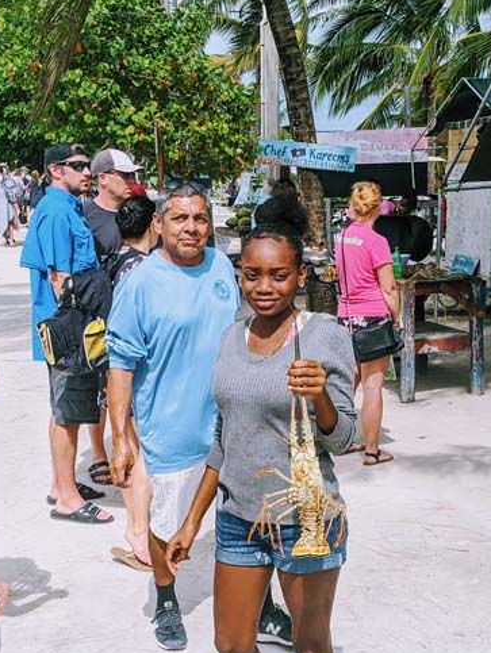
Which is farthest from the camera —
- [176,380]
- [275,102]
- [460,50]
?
[460,50]

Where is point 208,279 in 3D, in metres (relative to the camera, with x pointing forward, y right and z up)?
(4.07, -0.14, 0.18)

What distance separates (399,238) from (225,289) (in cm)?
676

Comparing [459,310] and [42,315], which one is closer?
[42,315]

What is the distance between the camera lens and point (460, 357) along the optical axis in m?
10.7

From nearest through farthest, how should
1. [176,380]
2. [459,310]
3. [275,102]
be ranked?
[176,380], [459,310], [275,102]

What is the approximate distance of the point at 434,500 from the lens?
6072 millimetres

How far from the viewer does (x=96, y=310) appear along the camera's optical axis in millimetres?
5638

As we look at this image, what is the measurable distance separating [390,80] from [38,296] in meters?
23.6

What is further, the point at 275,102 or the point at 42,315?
the point at 275,102

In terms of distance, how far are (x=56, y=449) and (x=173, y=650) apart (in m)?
1.84

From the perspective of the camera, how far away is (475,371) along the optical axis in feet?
28.9

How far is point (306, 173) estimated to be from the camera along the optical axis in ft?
35.6

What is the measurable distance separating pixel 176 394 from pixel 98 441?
245 cm

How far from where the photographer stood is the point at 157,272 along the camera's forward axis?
4.01 metres

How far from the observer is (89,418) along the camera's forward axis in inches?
221

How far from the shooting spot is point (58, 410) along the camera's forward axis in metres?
5.62

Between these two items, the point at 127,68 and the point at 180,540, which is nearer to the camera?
the point at 180,540

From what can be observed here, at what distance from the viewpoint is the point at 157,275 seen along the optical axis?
158 inches

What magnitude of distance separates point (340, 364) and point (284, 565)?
1.94ft

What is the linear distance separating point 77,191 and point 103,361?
0.99m

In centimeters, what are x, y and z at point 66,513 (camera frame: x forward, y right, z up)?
(583, -97, -101)

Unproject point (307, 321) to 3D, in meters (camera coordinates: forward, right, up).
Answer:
(3.10, 0.18, 0.01)
